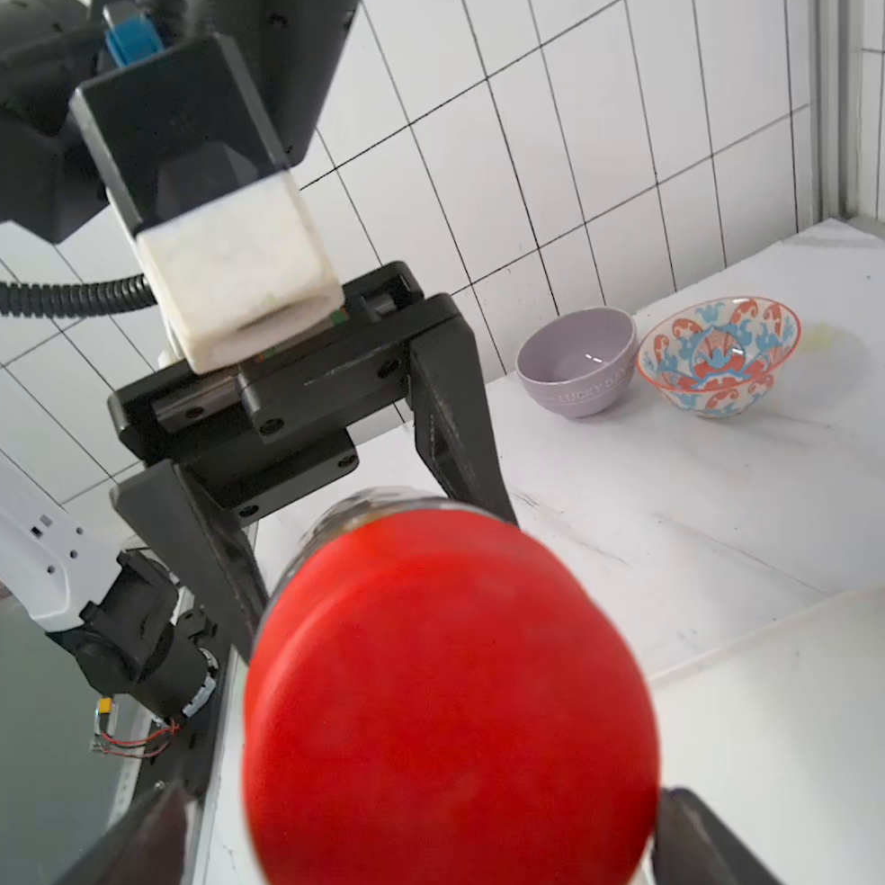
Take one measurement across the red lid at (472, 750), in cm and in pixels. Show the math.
True size ≈ 6.0 cm
Edges: (244, 730), (660, 768)
Apparent size = sqrt((660 - 244)^2 + (768 - 730)^2) = 418 px
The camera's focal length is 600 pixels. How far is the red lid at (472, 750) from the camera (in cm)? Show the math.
Distance = focal length * true size / apparent size = 600 * 6.0 / 418 = 8.6 cm
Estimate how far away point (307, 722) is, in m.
0.082
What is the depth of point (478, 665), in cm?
8.3
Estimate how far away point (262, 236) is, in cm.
10.8
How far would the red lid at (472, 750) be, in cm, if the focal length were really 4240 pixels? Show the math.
Distance = focal length * true size / apparent size = 4240 * 6.0 / 418 = 60.9 cm
